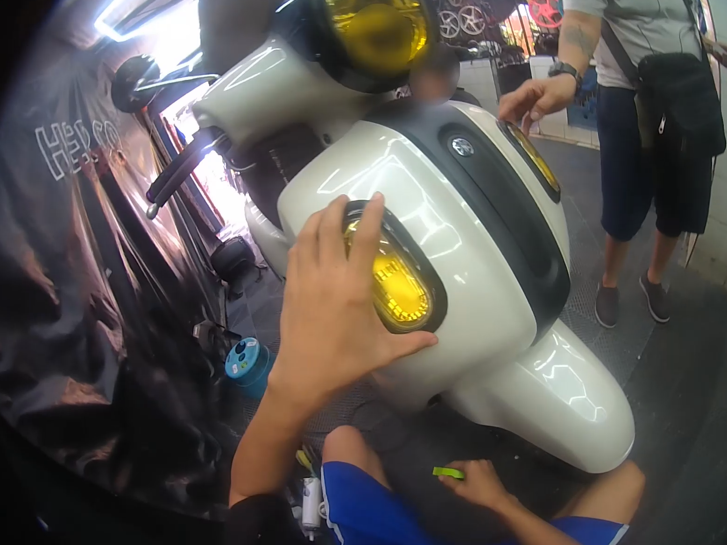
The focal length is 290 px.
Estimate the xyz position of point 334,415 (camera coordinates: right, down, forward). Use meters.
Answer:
(-0.132, 0.556, 1.032)

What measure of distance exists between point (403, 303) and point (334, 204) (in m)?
0.112

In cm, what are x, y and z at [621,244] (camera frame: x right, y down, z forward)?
(86.4, -10.7, 68.1)

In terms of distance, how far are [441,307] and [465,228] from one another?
0.082 meters

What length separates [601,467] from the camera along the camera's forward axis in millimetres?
261

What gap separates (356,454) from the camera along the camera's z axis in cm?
57.1

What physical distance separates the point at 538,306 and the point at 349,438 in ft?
1.766

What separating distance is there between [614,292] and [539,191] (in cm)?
95.3

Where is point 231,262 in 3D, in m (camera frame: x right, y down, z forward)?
(-1.061, -0.083, 2.133)

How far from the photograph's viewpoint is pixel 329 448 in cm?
59.8

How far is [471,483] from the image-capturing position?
367 mm

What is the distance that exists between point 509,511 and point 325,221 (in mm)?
498

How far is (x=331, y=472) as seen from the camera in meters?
0.527

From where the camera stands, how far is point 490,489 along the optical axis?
0.345m

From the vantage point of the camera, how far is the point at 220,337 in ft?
4.929

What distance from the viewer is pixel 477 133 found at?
0.284 meters

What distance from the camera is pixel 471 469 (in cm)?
38.9
